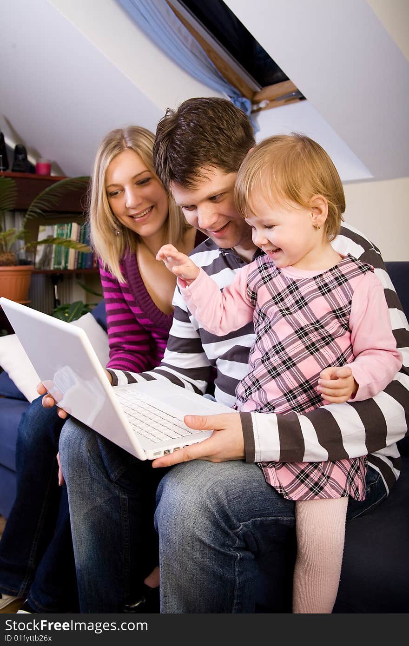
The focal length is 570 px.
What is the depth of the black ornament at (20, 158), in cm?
357.2
